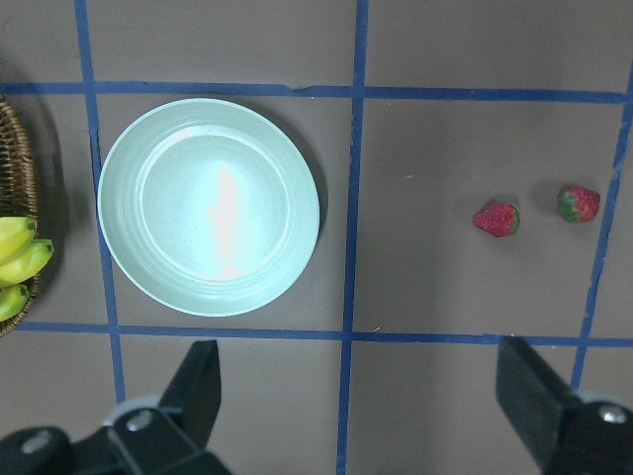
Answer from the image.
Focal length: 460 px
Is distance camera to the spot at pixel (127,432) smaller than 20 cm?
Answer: yes
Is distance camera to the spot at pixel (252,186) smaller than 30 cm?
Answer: no
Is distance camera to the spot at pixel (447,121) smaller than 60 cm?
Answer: yes
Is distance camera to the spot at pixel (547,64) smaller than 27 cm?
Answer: no
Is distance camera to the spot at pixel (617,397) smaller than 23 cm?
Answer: no
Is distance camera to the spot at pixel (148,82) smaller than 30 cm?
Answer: no
